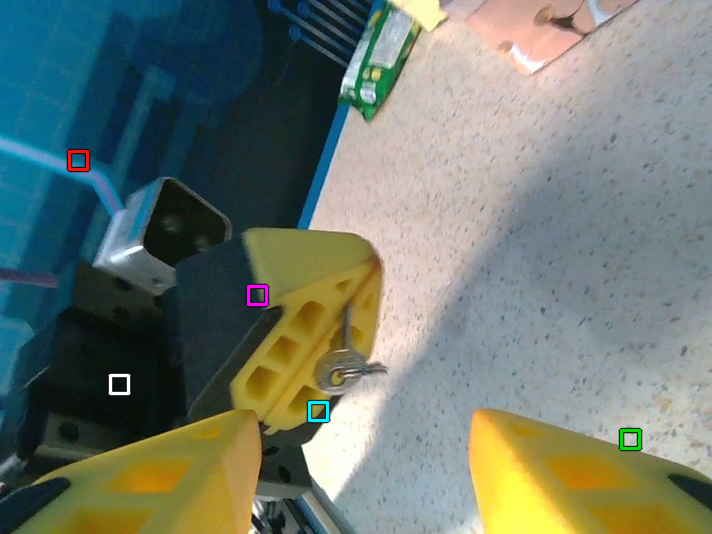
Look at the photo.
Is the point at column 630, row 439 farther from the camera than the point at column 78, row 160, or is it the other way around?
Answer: The point at column 78, row 160
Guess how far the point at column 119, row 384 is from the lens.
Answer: 12.8 centimeters
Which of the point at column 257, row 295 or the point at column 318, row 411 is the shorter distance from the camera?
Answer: The point at column 257, row 295
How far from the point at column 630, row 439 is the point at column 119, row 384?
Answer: 20.6 centimeters
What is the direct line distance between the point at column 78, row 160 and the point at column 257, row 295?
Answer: 51.1 centimeters
